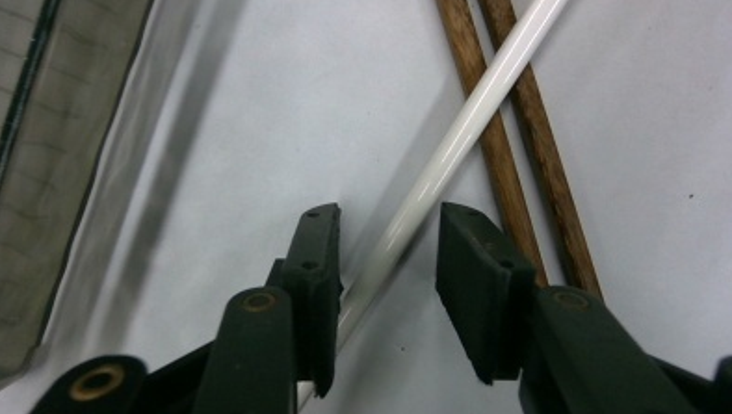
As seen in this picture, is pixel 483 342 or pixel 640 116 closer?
pixel 483 342

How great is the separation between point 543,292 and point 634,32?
8.5 centimetres

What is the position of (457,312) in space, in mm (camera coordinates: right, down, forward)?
(20, 23, 86)

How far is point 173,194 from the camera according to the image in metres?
0.114

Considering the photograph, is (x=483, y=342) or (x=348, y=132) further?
(x=348, y=132)

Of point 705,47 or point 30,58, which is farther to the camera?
point 705,47

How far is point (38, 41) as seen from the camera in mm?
80

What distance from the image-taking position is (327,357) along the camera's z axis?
0.073 m

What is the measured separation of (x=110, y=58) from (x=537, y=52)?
0.367ft

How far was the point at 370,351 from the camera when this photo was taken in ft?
0.379

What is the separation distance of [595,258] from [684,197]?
2.9 cm

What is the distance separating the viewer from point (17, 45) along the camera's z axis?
109mm

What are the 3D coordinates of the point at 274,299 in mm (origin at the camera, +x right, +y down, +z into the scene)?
(-15, 16, 67)

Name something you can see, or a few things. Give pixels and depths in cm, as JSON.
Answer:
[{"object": "white chopstick", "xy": [446, 147], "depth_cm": 11.1}]

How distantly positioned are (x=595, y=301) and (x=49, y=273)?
0.129 meters

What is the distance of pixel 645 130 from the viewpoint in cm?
11.1

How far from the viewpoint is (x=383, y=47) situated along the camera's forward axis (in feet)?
0.364

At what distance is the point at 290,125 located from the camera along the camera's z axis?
0.368 ft
